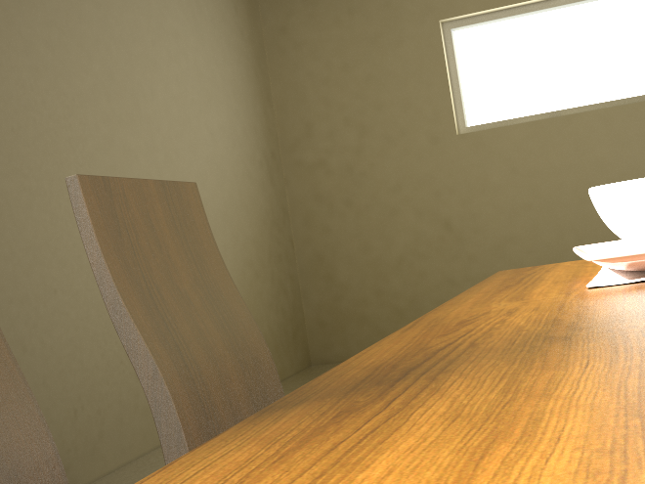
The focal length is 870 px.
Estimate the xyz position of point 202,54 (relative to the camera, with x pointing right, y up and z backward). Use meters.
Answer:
(-0.77, 1.21, -5.59)

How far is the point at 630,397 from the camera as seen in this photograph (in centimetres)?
40

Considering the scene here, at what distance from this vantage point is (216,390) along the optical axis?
47.4 inches

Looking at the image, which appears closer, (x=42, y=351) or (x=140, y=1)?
(x=42, y=351)

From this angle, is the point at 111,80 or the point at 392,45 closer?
the point at 111,80

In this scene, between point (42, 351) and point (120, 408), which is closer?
point (42, 351)

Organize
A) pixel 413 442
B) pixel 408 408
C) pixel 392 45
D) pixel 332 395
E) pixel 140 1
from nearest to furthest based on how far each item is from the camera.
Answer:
pixel 413 442, pixel 408 408, pixel 332 395, pixel 140 1, pixel 392 45

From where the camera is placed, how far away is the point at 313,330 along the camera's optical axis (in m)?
6.61

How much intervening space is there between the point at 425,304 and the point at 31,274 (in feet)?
10.7

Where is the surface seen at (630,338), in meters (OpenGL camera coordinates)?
(0.20, -0.06, -0.57)

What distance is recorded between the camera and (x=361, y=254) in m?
6.47

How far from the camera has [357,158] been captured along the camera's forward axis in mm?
6442

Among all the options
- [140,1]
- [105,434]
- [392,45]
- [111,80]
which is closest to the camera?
[105,434]

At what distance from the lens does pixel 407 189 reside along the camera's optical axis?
249 inches

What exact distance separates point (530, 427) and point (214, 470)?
14cm

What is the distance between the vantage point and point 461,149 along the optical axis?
20.3ft

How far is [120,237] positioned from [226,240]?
14.4ft

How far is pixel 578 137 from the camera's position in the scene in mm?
5911

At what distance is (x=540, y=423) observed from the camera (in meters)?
0.38

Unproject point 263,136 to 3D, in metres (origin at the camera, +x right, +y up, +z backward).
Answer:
(-0.43, 0.78, -6.36)

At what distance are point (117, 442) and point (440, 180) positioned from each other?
3082 mm

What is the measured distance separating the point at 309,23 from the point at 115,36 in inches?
87.0

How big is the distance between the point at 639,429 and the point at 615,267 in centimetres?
62
